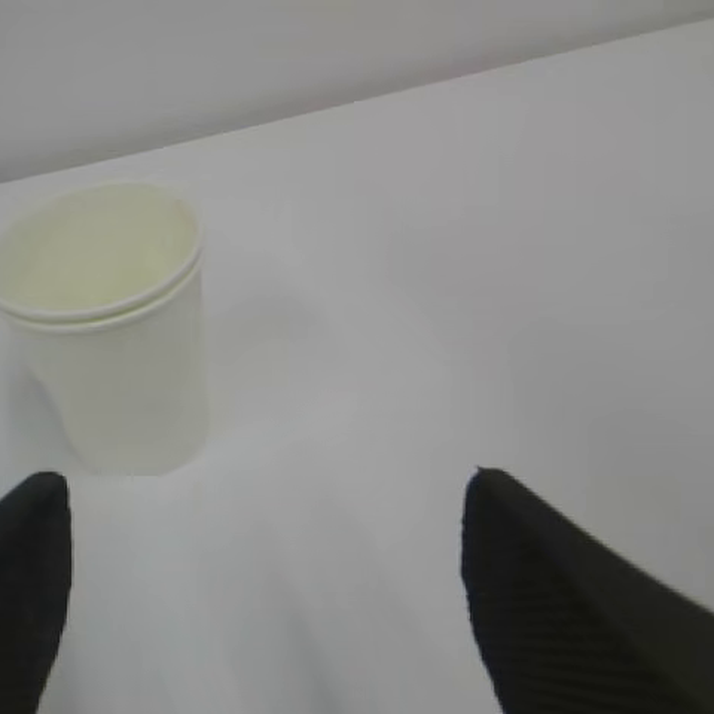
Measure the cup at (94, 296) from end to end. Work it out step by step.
Actual size ≈ 10.3 cm
Edges: (91, 188), (100, 472)
Size in the image = sqrt((100 - 91)^2 + (472 - 188)^2) = 284 px
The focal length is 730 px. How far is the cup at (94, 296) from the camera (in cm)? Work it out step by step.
Distance = focal length * actual size / size in the image = 730 * 10.3 / 284 = 26.5 cm
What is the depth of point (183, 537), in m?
0.249
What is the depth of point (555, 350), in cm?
30.4
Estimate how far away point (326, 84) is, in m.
0.523
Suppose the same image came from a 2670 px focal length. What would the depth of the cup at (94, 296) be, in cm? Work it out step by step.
Distance = focal length * actual size / size in the image = 2670 * 10.3 / 284 = 96.8 cm
